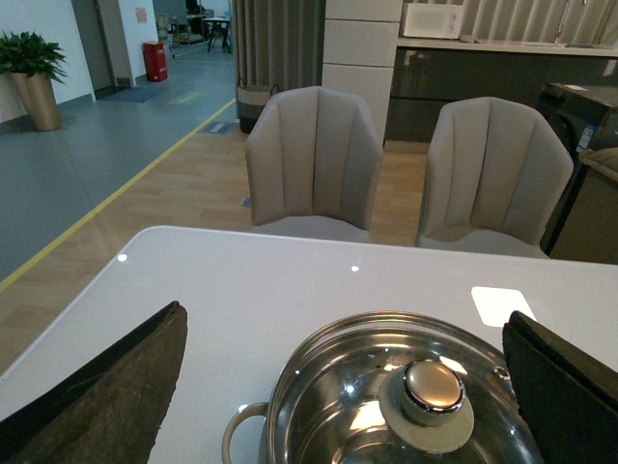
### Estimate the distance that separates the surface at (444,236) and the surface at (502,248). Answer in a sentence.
The distance is about 20.2 cm.

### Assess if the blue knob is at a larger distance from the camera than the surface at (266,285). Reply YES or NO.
I can't answer that: there isn't a blue knob in the photo.

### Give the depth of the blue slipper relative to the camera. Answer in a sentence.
I'd need a view that shows the blue slipper, and this one doesn't.

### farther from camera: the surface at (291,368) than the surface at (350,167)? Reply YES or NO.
NO

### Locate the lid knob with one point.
(434,390)

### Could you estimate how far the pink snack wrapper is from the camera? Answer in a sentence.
I don't see a pink snack wrapper.

